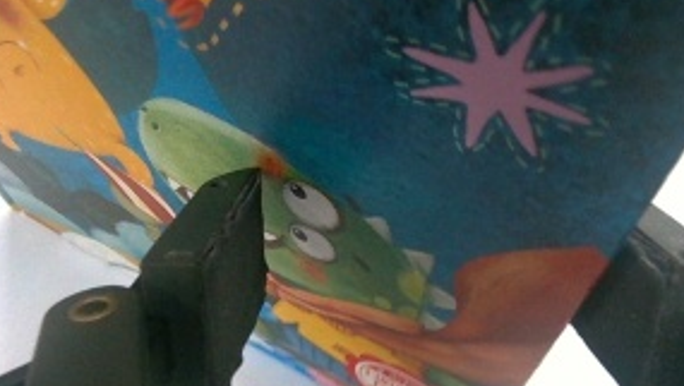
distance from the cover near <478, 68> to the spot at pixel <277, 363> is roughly 15.6 centimetres
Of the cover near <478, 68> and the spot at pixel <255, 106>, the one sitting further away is the spot at pixel <255, 106>.
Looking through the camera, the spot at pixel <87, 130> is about 13.1 centimetres away.
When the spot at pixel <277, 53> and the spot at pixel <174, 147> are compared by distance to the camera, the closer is the spot at pixel <277, 53>.
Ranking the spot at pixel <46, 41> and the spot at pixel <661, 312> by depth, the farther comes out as the spot at pixel <46, 41>.
